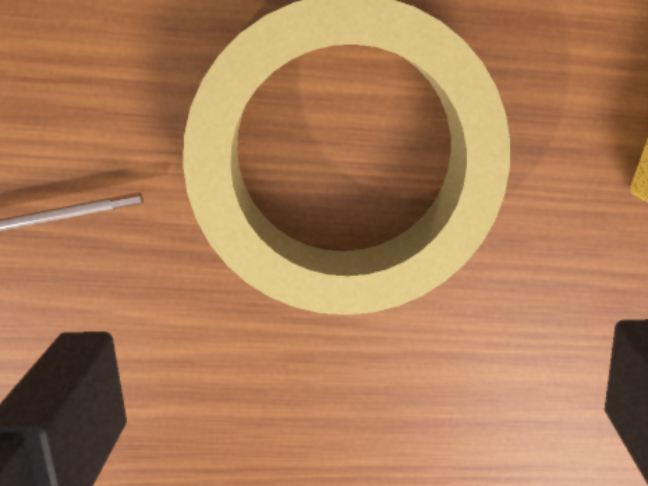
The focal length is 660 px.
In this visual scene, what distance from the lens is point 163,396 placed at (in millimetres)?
263

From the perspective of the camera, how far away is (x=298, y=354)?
259 mm

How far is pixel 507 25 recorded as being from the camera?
0.719 ft

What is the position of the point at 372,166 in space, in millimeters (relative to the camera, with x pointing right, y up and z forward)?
(18, 28, 234)

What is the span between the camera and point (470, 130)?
20.7cm

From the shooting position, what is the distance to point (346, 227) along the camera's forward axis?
0.242m

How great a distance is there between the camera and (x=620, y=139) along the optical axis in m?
0.234

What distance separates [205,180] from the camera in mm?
210

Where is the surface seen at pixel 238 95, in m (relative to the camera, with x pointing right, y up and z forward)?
(-0.026, 0.045, 0.201)

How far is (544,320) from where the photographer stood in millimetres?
259

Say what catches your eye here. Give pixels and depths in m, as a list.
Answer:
- screwdriver (21, 220): 0.226 m
